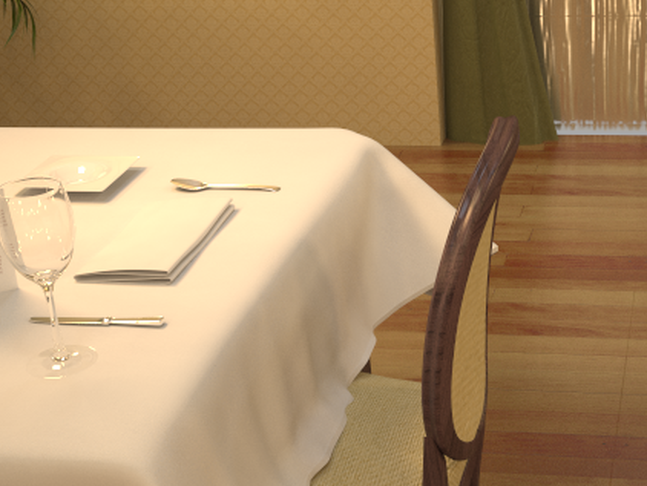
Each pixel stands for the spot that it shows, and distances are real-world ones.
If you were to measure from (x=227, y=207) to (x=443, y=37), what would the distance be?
259 cm

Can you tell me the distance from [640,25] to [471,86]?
600 mm

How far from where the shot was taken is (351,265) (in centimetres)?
220

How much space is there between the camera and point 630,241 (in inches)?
147

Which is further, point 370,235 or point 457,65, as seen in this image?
point 457,65

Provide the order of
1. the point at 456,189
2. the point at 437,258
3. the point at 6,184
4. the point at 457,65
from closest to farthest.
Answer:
1. the point at 6,184
2. the point at 437,258
3. the point at 456,189
4. the point at 457,65

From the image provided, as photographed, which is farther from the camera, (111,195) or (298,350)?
(111,195)

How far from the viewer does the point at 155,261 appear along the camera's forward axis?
192 cm

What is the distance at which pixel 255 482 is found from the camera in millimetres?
1746

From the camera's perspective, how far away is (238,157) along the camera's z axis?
2.36 m

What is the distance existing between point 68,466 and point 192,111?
3387mm

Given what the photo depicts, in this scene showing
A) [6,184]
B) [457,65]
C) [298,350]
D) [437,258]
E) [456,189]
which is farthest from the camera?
[457,65]

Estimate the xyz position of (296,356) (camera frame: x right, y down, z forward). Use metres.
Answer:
(-0.04, 0.16, 1.95)

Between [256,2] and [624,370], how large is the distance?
6.83ft

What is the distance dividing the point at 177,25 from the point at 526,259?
1651mm

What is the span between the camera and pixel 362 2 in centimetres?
449

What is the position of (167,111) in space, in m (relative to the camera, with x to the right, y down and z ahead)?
(-0.54, -0.46, 4.84)

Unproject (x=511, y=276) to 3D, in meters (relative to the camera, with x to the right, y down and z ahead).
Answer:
(0.50, 0.09, 3.60)

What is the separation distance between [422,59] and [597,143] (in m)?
0.65

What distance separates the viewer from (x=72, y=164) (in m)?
2.34

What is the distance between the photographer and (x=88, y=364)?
1.70 m

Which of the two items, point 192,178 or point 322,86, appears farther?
point 322,86

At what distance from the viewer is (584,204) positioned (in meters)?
4.02
